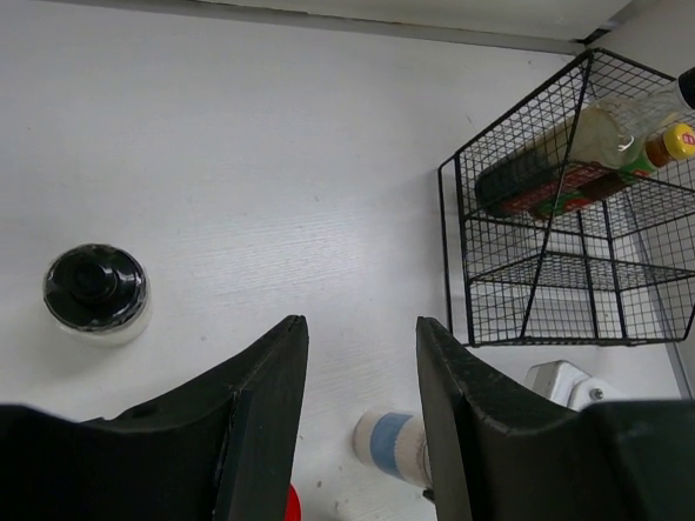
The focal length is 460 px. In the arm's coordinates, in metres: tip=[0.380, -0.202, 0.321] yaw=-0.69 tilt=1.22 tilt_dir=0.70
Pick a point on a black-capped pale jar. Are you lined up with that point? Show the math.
Black-capped pale jar: at (97, 294)
Where the gripper would land if it went straight down: (227, 380)
Gap right in the image ≈ -0.098 m
Gap up in the image ≈ 0.040 m
Image right, in the arm's axes = (cos(yaw), sin(yaw)) = (cos(-0.69), sin(-0.69)) = (0.771, -0.637)
Image up, in the arm's axes = (-sin(yaw), cos(yaw)) = (0.637, 0.771)
Move = gap right × image right + gap up × image up = -0.098 × (0.771, -0.637) + 0.040 × (0.637, 0.771) = (-0.050, 0.093) m
Goal = tip + move = (0.380, -0.202) + (-0.050, 0.093) = (0.330, -0.109) m
Distance to move = √((-0.050)² + 0.093²) = 0.106 m
Lined up (within 0.02 m)? 0.106 ≥ 0.02, so no
